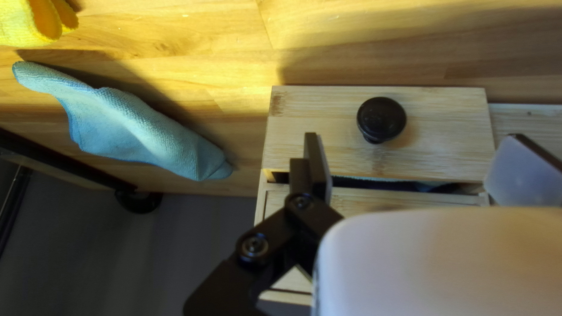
Q1. Confirm or deny: the black knob at pixel (380, 119) is wider than 5.6 cm.
A. Yes B. No
A1. B

